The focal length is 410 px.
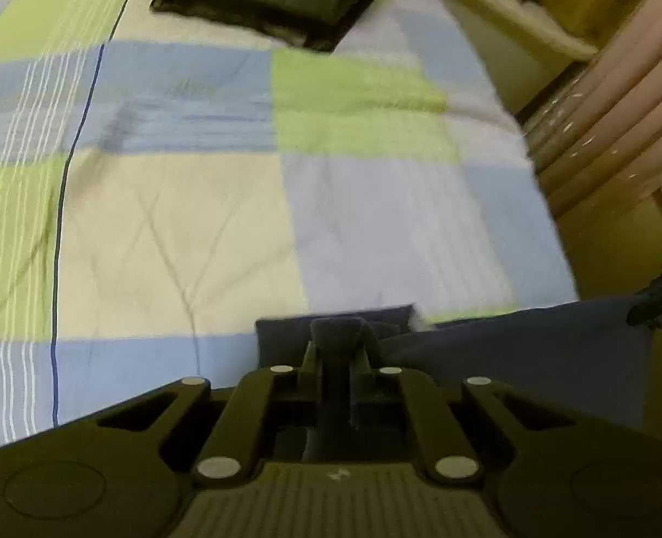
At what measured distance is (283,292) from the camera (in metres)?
0.254

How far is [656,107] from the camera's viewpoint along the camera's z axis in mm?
548

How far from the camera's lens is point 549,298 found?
1.059 ft

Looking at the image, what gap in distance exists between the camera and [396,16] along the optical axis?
1.464 ft

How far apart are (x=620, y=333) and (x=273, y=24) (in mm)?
452

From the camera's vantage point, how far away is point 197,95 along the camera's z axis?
0.300 metres

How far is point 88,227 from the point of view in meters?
0.229

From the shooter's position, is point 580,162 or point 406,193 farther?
point 580,162

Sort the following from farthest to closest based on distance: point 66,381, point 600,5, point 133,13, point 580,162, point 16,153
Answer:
point 580,162, point 600,5, point 133,13, point 16,153, point 66,381

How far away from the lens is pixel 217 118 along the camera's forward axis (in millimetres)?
296

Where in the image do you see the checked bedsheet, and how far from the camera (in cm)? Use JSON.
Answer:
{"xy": [173, 210], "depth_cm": 25.4}

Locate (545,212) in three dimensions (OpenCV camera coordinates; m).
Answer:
(0.220, -0.057, 0.370)

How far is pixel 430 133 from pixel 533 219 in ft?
0.431

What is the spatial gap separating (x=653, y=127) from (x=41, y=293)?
934 mm

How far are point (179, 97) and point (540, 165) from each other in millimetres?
887

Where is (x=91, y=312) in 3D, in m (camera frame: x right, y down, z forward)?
(-0.143, 0.027, 0.211)

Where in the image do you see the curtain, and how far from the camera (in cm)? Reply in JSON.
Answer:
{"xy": [636, 85], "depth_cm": 57.5}

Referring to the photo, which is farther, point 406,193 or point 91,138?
point 406,193

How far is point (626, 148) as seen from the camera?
63.8 cm
